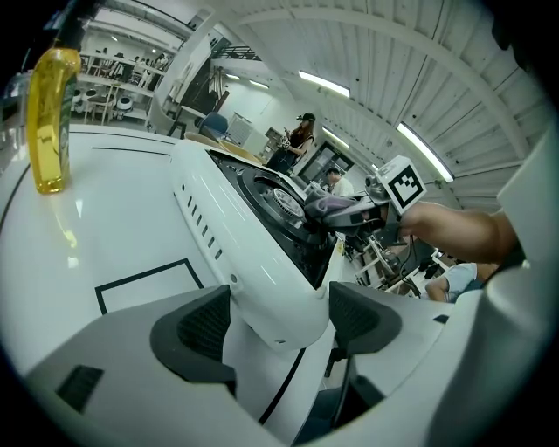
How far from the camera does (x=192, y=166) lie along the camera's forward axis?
0.352 ft

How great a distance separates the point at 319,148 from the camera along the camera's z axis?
5.111 meters

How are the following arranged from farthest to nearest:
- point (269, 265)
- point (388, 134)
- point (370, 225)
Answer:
point (388, 134) → point (370, 225) → point (269, 265)

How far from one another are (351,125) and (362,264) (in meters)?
4.738

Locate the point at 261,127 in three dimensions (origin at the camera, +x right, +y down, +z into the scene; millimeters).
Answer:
(-729, -3797, 4590)

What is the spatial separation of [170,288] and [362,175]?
6.126 metres

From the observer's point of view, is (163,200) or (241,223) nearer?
(241,223)

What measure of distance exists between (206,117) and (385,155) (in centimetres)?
492.9

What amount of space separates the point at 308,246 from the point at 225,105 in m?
7.423

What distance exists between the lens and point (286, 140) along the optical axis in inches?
72.97

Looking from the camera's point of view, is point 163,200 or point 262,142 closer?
point 163,200

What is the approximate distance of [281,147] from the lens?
1921mm

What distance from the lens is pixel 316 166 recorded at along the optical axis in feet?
17.404

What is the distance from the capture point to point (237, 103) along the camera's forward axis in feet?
14.771

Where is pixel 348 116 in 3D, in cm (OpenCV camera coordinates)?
(204.8, -315.4, 302.0)

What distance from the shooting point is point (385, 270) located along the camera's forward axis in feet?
8.538

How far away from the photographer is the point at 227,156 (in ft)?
0.544

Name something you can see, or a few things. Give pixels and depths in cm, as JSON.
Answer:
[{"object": "cloth", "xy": [330, 205], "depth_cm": 24.4}]
